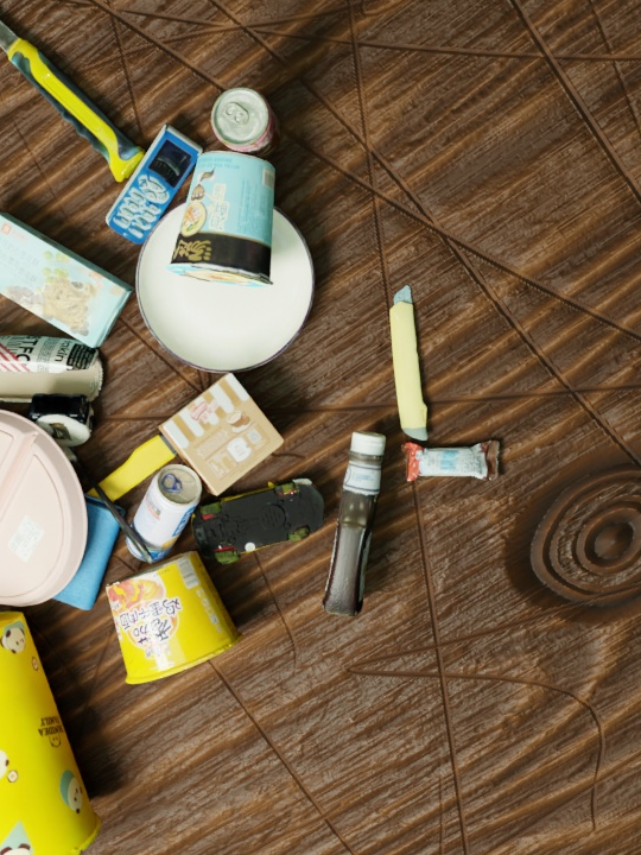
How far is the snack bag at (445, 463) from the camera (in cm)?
118.0
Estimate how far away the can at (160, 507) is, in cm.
117.7
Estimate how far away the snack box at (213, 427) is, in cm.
117.0
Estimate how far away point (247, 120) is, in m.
1.06
